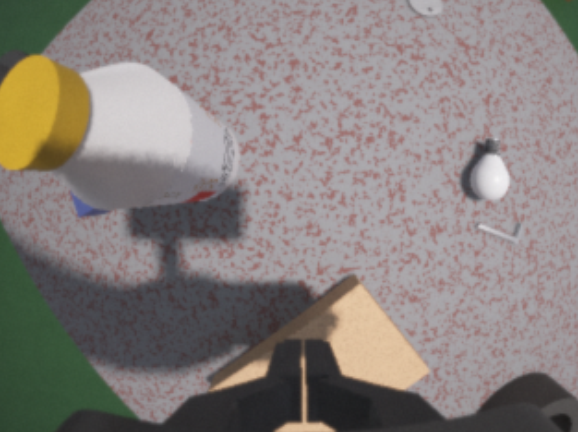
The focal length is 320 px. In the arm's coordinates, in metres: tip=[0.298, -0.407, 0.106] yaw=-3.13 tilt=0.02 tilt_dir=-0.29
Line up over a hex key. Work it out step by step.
Hex key: pixel (501, 233)
Going straight down, the gripper lands at: (305, 282)
Error right in the picture ≈ 0.139 m
Error up in the picture ≈ 0.032 m
Picture right, in the arm's axes = (cos(yaw), sin(yaw)) = (cos(-3.13), sin(-3.13)) = (-1.000, -0.012)
Picture up, in the arm's axes = (-sin(yaw), cos(yaw)) = (0.012, -1.000)
Move = error right × picture right + error up × picture up = 0.139 × (-1.000, -0.012) + 0.032 × (0.012, -1.000) = (-0.139, -0.034) m
Goal = tip + move = (0.298, -0.407) + (-0.139, -0.034) = (0.159, -0.441) m
Length of the move = √((-0.139)² + (-0.034)²) = 0.143 m
Lined up before the move (within 0.02 m)? 0.143 ≥ 0.02, so no
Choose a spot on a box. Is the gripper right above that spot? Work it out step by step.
Box: pixel (351, 340)
Going straight down, the gripper lands at: (305, 282)
Error right in the picture ≈ 0.028 m
Error up in the picture ≈ -0.030 m
Picture right, in the arm's axes = (cos(yaw), sin(yaw)) = (cos(-3.13), sin(-3.13)) = (-1.000, -0.012)
Picture up, in the arm's axes = (-sin(yaw), cos(yaw)) = (0.012, -1.000)
Move = error right × picture right + error up × picture up = 0.028 × (-1.000, -0.012) + (-0.030) × (0.012, -1.000) = (-0.028, 0.030) m
Goal = tip + move = (0.298, -0.407) + (-0.028, 0.030) = (0.270, -0.377) m
Length of the move = √((-0.028)² + 0.030²) = 0.041 m
Lined up (within 0.02 m)? 0.041 ≥ 0.02, so no
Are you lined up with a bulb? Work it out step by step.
Bulb: pixel (490, 172)
Going straight down, the gripper lands at: (305, 282)
Error right in the picture ≈ 0.115 m
Error up in the picture ≈ 0.074 m
Picture right, in the arm's axes = (cos(yaw), sin(yaw)) = (cos(-3.13), sin(-3.13)) = (-1.000, -0.012)
Picture up, in the arm's axes = (-sin(yaw), cos(yaw)) = (0.012, -1.000)
Move = error right × picture right + error up × picture up = 0.115 × (-1.000, -0.012) + 0.074 × (0.012, -1.000) = (-0.114, -0.075) m
Goal = tip + move = (0.298, -0.407) + (-0.114, -0.075) = (0.184, -0.482) m
Length of the move = √((-0.114)² + (-0.075)²) = 0.136 m
Lined up (within 0.02 m)? 0.136 ≥ 0.02, so no
